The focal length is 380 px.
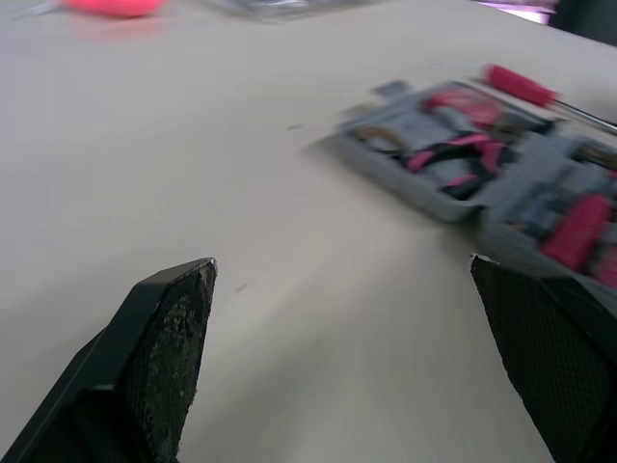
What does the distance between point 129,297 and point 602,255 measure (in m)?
0.258

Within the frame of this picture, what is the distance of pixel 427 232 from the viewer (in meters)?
0.226

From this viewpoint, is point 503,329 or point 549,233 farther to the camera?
point 549,233

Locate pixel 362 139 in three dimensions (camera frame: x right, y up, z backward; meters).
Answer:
(0.037, 0.069, -0.277)

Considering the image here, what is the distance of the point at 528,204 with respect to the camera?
0.251 metres

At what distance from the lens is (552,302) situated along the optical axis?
0.226ft

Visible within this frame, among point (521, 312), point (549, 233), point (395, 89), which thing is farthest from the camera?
point (395, 89)

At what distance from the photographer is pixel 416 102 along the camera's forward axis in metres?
0.330

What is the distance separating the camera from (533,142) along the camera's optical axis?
312 millimetres

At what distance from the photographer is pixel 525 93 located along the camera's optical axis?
1.357ft

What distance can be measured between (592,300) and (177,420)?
8.0 cm

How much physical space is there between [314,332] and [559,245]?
6.22 inches

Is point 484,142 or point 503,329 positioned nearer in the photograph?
point 503,329

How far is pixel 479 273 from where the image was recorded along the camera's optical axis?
10.3 centimetres

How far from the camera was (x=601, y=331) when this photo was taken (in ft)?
0.201

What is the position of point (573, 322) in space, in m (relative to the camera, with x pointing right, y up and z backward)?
(0.044, -0.015, -0.064)

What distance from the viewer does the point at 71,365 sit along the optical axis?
0.189 feet

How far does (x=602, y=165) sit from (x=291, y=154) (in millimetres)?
258

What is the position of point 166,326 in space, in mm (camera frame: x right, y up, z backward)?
(-26, -16, -67)

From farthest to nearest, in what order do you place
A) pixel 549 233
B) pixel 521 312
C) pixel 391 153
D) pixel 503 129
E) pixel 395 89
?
pixel 395 89 → pixel 503 129 → pixel 391 153 → pixel 549 233 → pixel 521 312

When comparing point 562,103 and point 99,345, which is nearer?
point 99,345

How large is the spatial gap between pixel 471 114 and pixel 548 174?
0.087 meters

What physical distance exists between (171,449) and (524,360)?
73 millimetres
